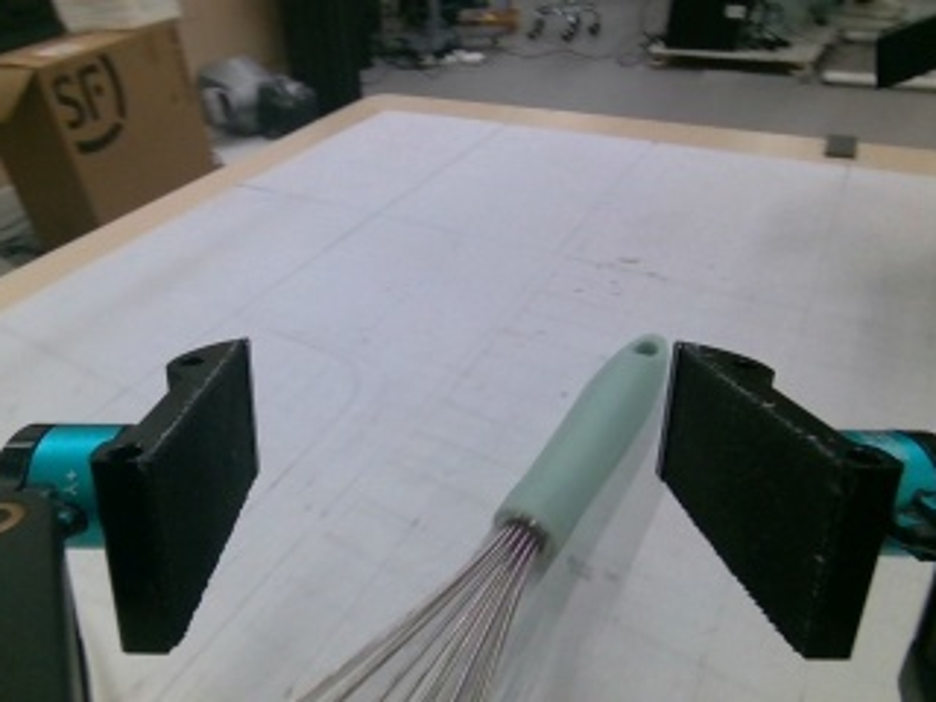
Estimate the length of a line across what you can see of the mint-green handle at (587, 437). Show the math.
Real span ~ 2.3 cm
Endpoints: (564, 421), (619, 459)
Apparent span = sqrt((619 - 564)**2 + (459 - 421)**2) = 67 px
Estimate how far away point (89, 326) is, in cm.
34.3
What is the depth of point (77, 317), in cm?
35.1
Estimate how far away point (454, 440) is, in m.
0.25
